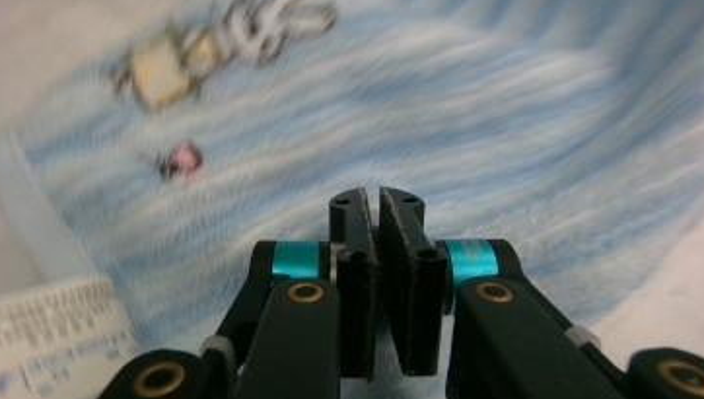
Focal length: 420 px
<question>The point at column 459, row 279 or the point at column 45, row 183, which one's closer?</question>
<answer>The point at column 459, row 279</answer>
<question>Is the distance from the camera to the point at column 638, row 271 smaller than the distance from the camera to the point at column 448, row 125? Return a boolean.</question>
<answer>True</answer>
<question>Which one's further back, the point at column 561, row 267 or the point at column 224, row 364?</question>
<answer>The point at column 561, row 267</answer>
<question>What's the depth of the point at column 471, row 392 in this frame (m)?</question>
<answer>~0.068 meters</answer>
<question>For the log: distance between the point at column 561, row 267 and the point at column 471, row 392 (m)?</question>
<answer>~0.071 meters</answer>
